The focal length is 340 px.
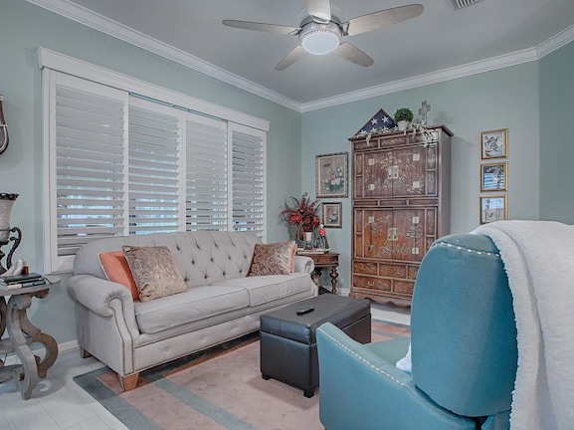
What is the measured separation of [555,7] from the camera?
2858 mm

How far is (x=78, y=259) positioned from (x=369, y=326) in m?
2.38

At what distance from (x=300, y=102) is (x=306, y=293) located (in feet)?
9.93

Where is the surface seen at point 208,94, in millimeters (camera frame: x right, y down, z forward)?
(-919, -1414, 4060)

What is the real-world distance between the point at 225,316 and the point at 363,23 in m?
2.46

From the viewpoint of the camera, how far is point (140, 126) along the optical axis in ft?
11.3

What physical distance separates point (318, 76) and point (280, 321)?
124 inches

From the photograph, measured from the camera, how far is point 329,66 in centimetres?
394

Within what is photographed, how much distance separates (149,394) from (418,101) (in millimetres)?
4211

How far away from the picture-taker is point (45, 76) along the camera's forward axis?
2745mm

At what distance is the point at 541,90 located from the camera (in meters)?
3.56

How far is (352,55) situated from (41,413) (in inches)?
129

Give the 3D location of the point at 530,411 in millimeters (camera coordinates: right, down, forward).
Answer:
(552, 445, 751)

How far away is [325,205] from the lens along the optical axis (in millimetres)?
5114

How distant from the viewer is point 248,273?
3.74 meters

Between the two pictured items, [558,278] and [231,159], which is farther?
[231,159]

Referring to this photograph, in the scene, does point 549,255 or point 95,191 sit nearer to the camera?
point 549,255

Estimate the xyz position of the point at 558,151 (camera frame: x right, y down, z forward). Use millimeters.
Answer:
(2725, -633, 3382)

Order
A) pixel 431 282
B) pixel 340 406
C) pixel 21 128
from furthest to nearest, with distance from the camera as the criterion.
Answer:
pixel 21 128 → pixel 340 406 → pixel 431 282

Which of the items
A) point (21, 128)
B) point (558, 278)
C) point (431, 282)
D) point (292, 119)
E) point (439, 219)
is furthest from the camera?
point (292, 119)

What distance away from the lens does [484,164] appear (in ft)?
12.7

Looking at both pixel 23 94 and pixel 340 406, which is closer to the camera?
pixel 340 406

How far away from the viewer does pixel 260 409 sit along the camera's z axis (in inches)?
78.6
